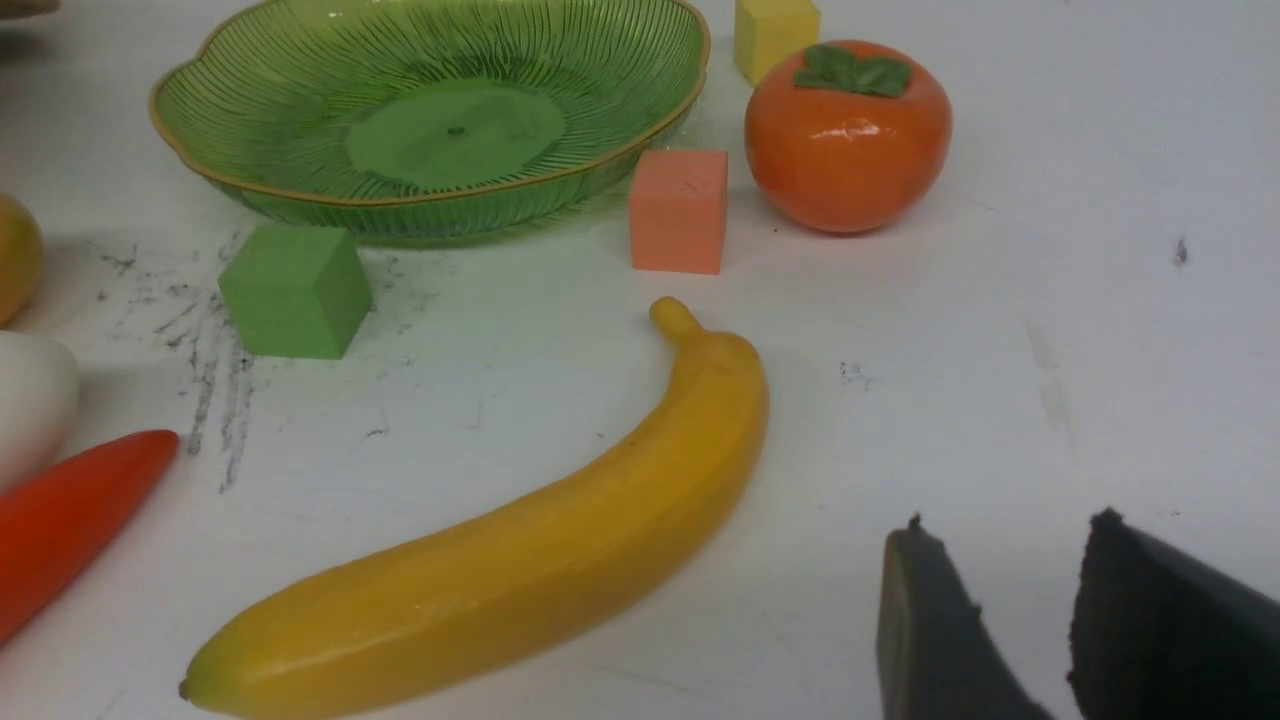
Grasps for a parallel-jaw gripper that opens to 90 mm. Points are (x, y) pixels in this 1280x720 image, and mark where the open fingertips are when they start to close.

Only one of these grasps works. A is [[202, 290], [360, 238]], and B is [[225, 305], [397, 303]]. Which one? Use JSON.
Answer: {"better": "B", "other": "slips"}

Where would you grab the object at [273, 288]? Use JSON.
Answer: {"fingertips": [[221, 342], [388, 283]]}

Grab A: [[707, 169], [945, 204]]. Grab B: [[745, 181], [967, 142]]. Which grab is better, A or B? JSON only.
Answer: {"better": "B", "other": "slips"}

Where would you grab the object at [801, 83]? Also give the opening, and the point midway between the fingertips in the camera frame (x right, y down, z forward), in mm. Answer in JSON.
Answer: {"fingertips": [[727, 139], [961, 152]], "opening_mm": 90, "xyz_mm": [72, -90, 356]}

